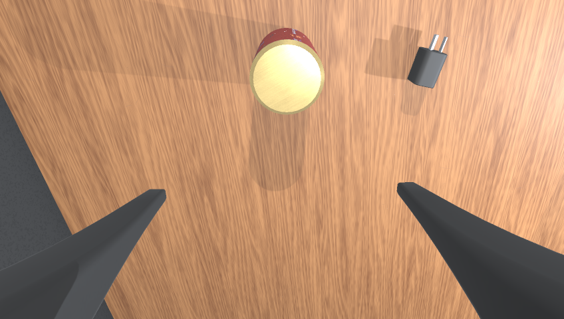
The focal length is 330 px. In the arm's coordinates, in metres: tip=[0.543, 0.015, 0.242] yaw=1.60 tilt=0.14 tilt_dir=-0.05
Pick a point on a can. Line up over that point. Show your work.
Can: at (286, 72)
Spot straight below the gripper: (281, 72)
Gap right in the picture: about 0.005 m
Gap up in the picture: about 0.000 m
Picture right, in the arm's axes = (cos(yaw), sin(yaw)) = (cos(1.60), sin(1.60)) = (-0.029, 1.000)
Picture up, in the arm's axes = (-sin(yaw), cos(yaw)) = (-1.000, -0.029)
Move = gap right * picture right + gap up * picture up = 0.005 * (-0.029, 1.000) + 0.000 * (-1.000, -0.029) = (0.000, 0.005) m
New position = tip + move = (0.543, 0.015) + (0.000, 0.005) = (0.543, 0.020) m
Length of the move = sqrt(0.000^2 + 0.005^2) = 0.005 m
Lined up to begin with (within 0.02 m)? 0.005 < 0.02, so yes
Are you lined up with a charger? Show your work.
Charger: at (427, 64)
Spot straight below the gripper: (281, 72)
Gap right in the picture: about 0.172 m
Gap up in the picture: about -0.013 m (measured parallel to the ground, though from here the point appears above the landing spot)
Picture right, in the arm's axes = (cos(yaw), sin(yaw)) = (cos(1.60), sin(1.60)) = (-0.029, 1.000)
Picture up, in the arm's axes = (-sin(yaw), cos(yaw)) = (-1.000, -0.029)
Move = gap right * picture right + gap up * picture up = 0.172 * (-0.029, 1.000) + (-0.013) * (-1.000, -0.029) = (0.008, 0.172) m
New position = tip + move = (0.543, 0.015) + (0.008, 0.172) = (0.551, 0.187) m
Length of the move = sqrt(0.008^2 + 0.172^2) = 0.172 m
Lined up (within 0.02 m)? 0.172 >= 0.02, so no
